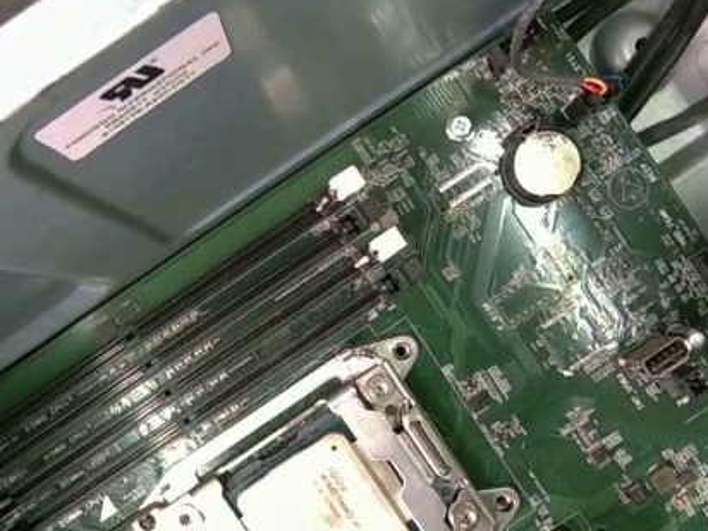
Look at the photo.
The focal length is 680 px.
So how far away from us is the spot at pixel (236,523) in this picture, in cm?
19.3cm, roughly.

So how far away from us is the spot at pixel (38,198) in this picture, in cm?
10.9cm, roughly.

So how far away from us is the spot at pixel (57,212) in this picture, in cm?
11.9cm, roughly.

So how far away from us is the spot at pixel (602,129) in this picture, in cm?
21.5cm, roughly.

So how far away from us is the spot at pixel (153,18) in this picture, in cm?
6.2cm, roughly.

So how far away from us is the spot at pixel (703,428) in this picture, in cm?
21.1cm, roughly.

